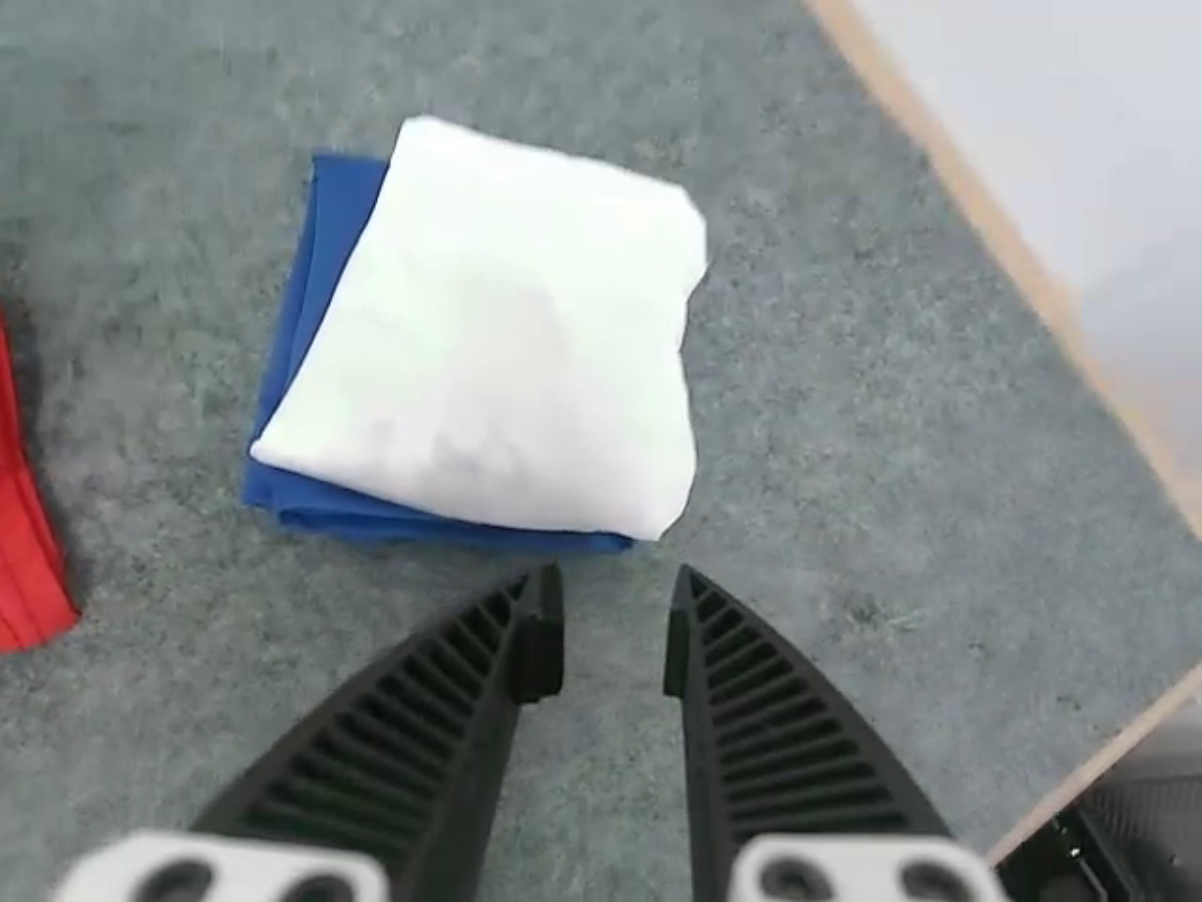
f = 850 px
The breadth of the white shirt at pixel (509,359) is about 5 inches.
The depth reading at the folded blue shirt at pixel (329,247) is 11 inches.
